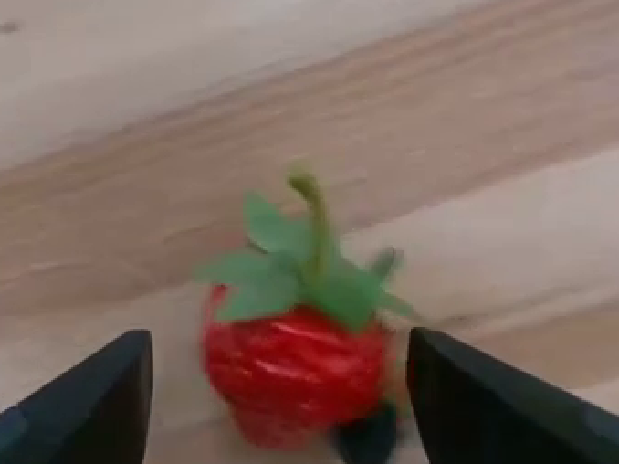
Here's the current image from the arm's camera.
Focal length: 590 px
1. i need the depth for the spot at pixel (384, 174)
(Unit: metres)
That's 0.121 m.
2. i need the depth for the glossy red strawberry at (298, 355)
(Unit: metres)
Looks like 0.090 m.
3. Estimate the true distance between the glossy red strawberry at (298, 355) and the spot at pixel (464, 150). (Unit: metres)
They're about 0.057 m apart.
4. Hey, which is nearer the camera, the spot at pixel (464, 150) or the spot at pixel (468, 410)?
The spot at pixel (468, 410) is closer.
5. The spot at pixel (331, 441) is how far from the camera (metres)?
I'd estimate 0.121 m.
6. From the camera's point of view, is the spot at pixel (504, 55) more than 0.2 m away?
No
